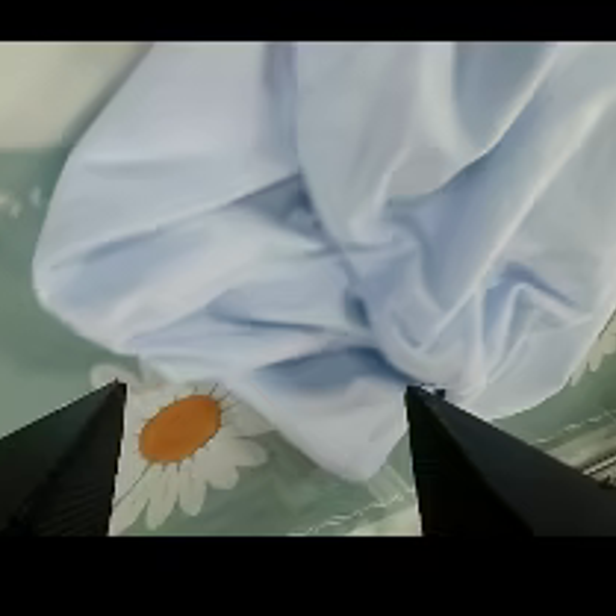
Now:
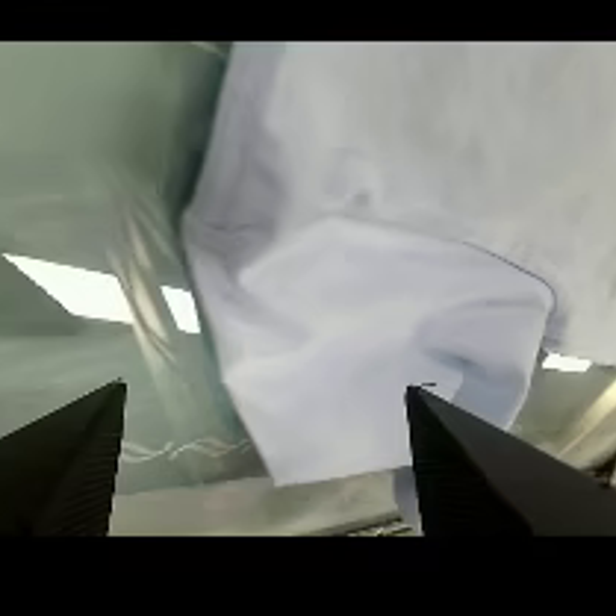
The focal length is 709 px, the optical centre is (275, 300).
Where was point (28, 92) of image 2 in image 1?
out of view
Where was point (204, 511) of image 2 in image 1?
out of view
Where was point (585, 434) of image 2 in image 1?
out of view
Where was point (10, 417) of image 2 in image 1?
out of view
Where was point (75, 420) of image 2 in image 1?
on the gripper
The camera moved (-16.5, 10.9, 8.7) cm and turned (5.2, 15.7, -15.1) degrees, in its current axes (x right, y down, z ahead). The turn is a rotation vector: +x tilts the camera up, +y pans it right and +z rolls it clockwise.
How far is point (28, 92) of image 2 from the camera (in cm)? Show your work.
In image 1: out of view, so can't triangulate
Estimated depth: about 12.7 cm
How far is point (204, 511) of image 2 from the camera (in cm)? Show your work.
In image 1: out of view, so can't triangulate
Estimated depth: about 27.1 cm
